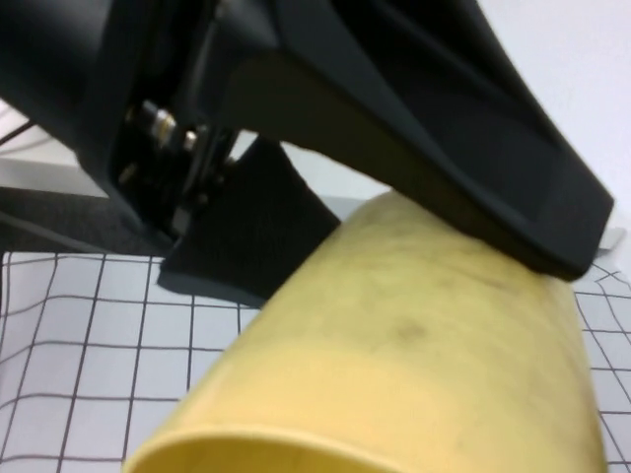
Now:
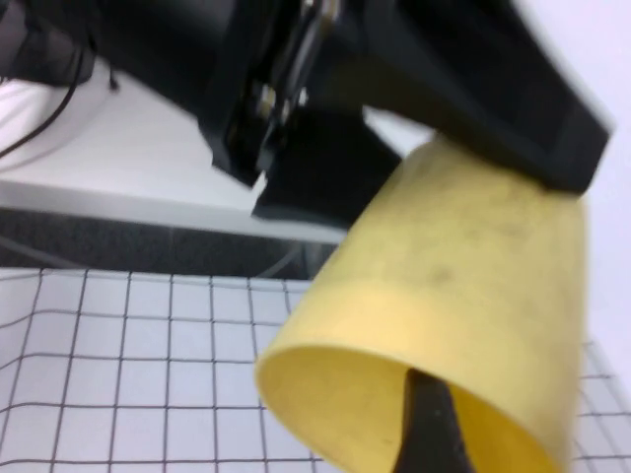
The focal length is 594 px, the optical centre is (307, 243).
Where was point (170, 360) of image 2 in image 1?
[191, 349]
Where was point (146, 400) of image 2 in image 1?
[165, 392]
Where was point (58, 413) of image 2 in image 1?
[69, 405]
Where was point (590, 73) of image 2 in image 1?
out of view
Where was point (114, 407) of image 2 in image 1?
[130, 399]
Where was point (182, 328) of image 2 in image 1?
[206, 315]
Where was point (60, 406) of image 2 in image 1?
[72, 398]
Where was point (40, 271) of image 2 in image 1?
[56, 255]
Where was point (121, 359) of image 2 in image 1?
[139, 347]
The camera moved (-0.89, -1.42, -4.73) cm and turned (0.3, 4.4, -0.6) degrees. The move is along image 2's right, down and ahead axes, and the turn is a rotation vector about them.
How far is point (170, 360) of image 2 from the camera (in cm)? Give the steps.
Match in image 1: (191, 349)
Lens distortion: small
Without the rotation = (191, 349) rotated by (-0.3, -4.4, 0.6) degrees = (142, 353)
Shift in x = 142 − 170 = -28 px
Pixels from centre = 142 − 307 = -165 px
Depth = (focal length × move right − pixels from centre × move ahead) / shift = (594 × (-0.89) − (-165) × (-4.73)) / (-28) = (-528.66 − 780.45) / (-28) = -1309.11 / (-28) = 46.8 cm
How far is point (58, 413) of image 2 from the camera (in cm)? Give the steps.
Match in image 1: (69, 405)
Lens distortion: small
Without the rotation = (69, 405) rotated by (-0.3, -4.4, 0.6) degrees = (12, 411)
Shift in x = 12 − 58 = -46 px
Pixels from centre = 12 − 307 = -295 px
Depth = (focal length × move right − pixels from centre × move ahead) / shift = (594 × (-0.89) − (-295) × (-4.73)) / (-46) = (-528.66 − 1395.35) / (-46) = -1924.01 / (-46) = 41.8 cm
